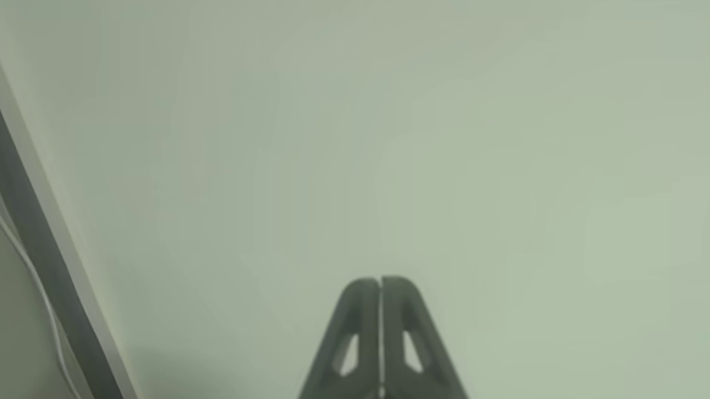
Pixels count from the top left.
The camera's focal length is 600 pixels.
> Please tell me whether pixel column 0, row 265 or pixel column 188, row 5 is farther from the camera.
Pixel column 0, row 265.
> I want to know how far pixel column 20, row 209 is from pixel column 380, row 51.
50.0 cm.
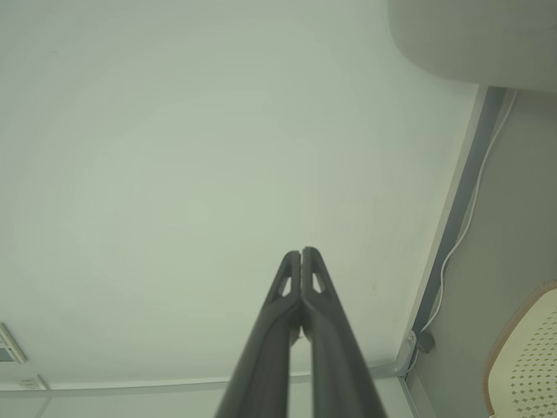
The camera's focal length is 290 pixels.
> Please tell me whether pixel column 329, row 147 or pixel column 397, row 280 is farther from the camera.
Pixel column 397, row 280.
> I want to know how far pixel column 261, row 161 is from pixel column 82, row 21.
40.5 cm.
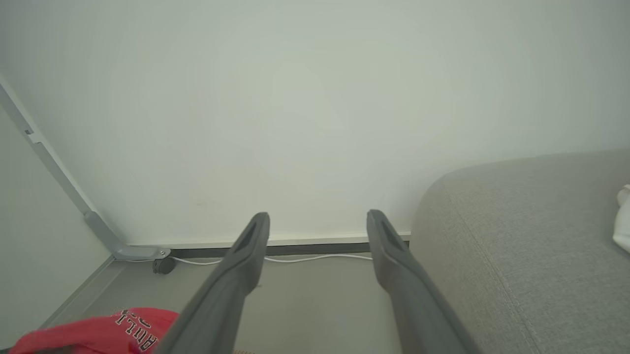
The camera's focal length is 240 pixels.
> Please tell me whether pixel column 280, row 60 or pixel column 317, row 175 is farther from the camera.
Pixel column 317, row 175.
> I want to know how far pixel column 280, row 60 is from pixel column 81, row 64.
47.3 cm.
